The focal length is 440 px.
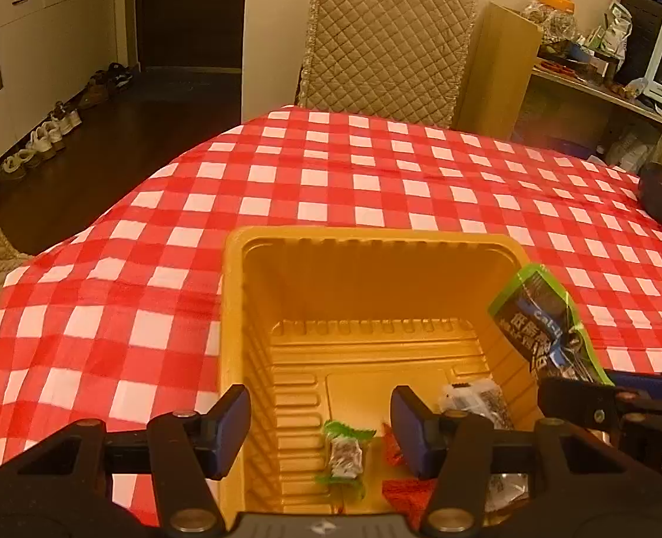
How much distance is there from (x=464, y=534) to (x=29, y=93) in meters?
2.44

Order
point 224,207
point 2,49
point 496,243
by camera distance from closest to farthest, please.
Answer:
1. point 496,243
2. point 224,207
3. point 2,49

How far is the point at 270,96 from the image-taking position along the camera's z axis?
1.36 metres

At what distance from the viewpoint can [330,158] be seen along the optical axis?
497 millimetres

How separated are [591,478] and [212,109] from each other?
8.340 ft

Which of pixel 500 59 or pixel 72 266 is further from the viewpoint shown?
pixel 500 59

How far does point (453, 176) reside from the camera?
49.7 centimetres

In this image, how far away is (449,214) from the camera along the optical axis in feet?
1.45

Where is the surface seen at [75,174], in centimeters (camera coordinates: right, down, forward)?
(-116.0, -44.0, 172.5)

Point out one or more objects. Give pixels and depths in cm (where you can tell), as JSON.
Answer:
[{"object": "red wrapper", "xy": [393, 445]}, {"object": "red-checked tablecloth", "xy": [334, 180], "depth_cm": 45.7}, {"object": "yellow tray", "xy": [240, 291], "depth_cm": 24.2}, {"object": "green-wrapped candy", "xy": [344, 453], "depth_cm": 22.9}]

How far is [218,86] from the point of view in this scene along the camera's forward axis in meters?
2.58

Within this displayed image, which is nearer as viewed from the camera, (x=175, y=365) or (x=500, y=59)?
(x=175, y=365)

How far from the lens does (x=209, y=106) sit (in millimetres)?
2340

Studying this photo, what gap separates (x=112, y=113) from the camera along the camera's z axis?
220.7 cm

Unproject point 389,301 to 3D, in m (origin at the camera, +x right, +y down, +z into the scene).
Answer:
(0.042, 0.023, 0.315)

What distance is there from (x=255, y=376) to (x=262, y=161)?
0.30m

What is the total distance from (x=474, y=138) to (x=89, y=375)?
1.873ft

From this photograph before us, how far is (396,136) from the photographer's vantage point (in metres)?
0.57
